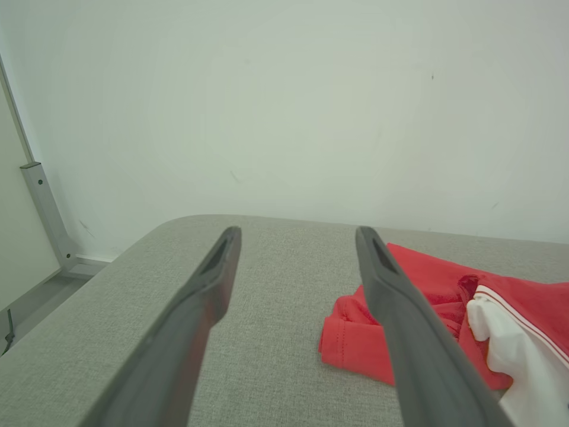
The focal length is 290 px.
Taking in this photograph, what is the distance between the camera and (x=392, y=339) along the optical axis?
0.07 meters

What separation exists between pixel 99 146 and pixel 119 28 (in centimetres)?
26.5

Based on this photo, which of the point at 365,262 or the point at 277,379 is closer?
the point at 365,262

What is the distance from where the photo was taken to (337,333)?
23.4 cm

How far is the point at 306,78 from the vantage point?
54.0 centimetres

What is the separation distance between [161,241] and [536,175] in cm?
69.0

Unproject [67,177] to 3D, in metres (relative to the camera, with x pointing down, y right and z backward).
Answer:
(-0.091, -0.549, -0.735)

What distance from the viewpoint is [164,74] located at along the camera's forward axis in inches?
22.99

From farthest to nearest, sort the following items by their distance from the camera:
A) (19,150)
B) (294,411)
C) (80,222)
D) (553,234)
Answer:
(80,222) → (19,150) → (553,234) → (294,411)

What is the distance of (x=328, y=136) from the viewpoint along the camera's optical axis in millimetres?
577

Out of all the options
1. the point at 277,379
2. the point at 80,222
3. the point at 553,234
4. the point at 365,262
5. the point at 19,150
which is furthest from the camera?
the point at 80,222

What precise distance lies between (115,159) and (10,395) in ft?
1.84

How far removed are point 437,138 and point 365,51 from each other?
21.1cm

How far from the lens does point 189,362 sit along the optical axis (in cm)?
6.7

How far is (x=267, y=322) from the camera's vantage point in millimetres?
282

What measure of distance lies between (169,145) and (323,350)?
56.9 centimetres

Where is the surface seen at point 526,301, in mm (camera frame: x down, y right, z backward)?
(76, 207, -238)

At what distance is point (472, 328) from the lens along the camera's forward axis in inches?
9.14

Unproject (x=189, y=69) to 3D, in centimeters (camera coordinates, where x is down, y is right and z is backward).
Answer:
(-28.8, -19.0, -57.1)

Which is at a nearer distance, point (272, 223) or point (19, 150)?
point (272, 223)

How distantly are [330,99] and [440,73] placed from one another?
19.9 centimetres

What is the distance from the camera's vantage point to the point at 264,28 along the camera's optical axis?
20.42 inches

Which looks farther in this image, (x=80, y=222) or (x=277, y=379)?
(x=80, y=222)
